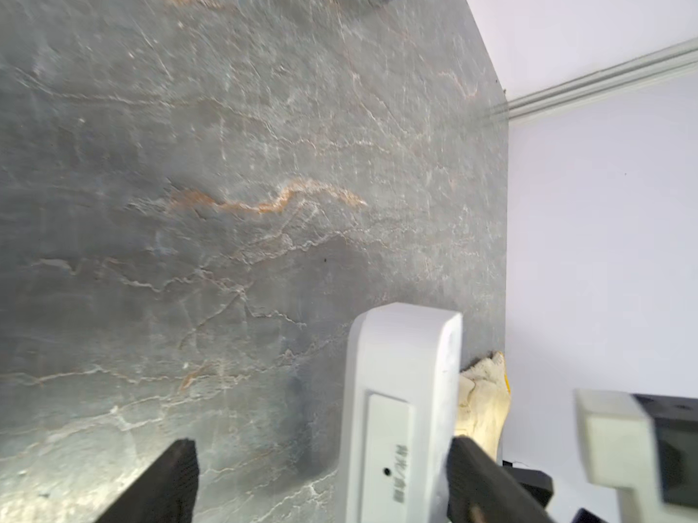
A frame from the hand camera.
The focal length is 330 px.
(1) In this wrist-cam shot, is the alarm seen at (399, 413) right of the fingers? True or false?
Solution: True.
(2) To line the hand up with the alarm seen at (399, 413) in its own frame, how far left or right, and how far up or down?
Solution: Right 3.6 cm, down 2.6 cm.
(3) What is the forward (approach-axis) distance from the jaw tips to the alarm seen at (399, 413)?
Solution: ~3.8 cm.
